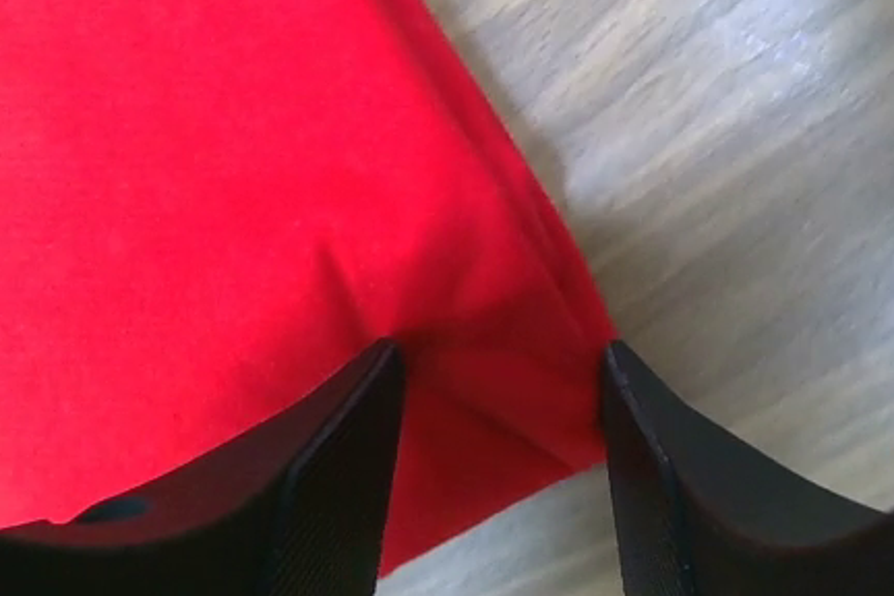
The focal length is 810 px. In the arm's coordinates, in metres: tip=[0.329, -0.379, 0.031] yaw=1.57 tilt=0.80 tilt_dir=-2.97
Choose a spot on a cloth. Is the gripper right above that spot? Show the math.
Cloth: at (187, 156)
Where the gripper would land: (496, 360)
Offset right in the picture ~ -0.061 m
Offset up in the picture ~ 0.038 m
Picture right, in the arm's axes = (cos(yaw), sin(yaw)) = (cos(1.57), sin(1.57)) = (0.001, 1.000)
Picture up, in the arm's axes = (-sin(yaw), cos(yaw)) = (-1.000, 0.001)
Move = offset right * picture right + offset up * picture up = -0.061 * (0.001, 1.000) + 0.038 * (-1.000, 0.001) = (-0.038, -0.061) m
Target = tip + move = (0.329, -0.379) + (-0.038, -0.061) = (0.291, -0.440) m
Length of the move = sqrt((-0.038)**2 + (-0.061)**2) = 0.072 m
Lined up (within 0.02 m)? 0.072 >= 0.02, so no
